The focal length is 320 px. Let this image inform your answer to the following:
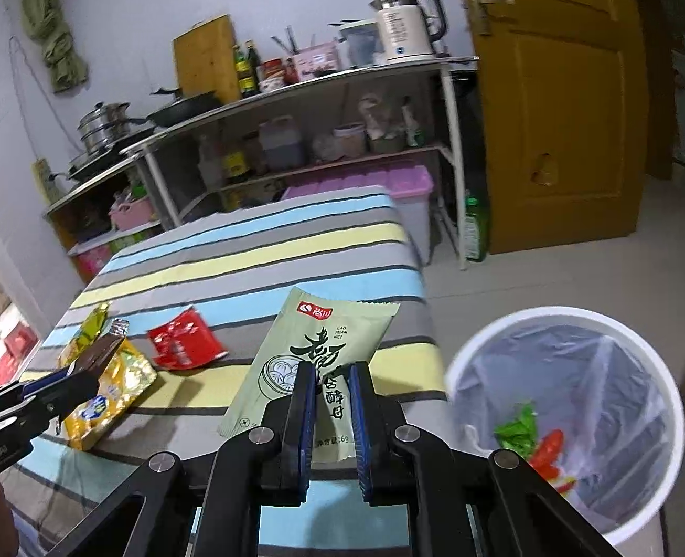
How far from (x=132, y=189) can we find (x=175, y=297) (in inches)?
37.26

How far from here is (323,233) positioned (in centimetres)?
42.4

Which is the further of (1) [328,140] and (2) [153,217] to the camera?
(1) [328,140]

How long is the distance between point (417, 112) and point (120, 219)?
125.7 centimetres

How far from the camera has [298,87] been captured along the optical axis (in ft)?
2.650

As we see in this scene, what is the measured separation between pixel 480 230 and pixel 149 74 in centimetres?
164.7

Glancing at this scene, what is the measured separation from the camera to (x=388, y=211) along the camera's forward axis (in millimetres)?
446

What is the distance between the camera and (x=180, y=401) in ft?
0.776

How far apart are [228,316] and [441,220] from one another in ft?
4.191

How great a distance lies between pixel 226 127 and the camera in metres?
1.184

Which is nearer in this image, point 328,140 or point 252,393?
point 252,393

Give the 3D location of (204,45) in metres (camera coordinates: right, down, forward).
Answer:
(-0.576, -1.016, 1.029)

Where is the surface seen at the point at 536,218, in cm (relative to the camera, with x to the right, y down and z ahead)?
(74.4, -23.7, 106.3)

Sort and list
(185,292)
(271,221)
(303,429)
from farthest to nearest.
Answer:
(271,221), (185,292), (303,429)

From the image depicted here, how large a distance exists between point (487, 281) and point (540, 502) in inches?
44.45

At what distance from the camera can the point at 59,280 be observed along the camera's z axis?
1.107 metres

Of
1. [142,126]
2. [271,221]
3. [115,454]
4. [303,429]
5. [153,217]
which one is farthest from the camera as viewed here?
[142,126]

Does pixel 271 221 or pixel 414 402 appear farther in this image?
pixel 271 221

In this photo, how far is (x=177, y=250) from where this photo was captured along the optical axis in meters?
0.505

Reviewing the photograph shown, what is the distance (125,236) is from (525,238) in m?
1.658

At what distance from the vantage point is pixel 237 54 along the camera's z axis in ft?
3.476

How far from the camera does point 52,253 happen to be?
42.10 inches

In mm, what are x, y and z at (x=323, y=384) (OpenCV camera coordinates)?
(-7, 42, 124)
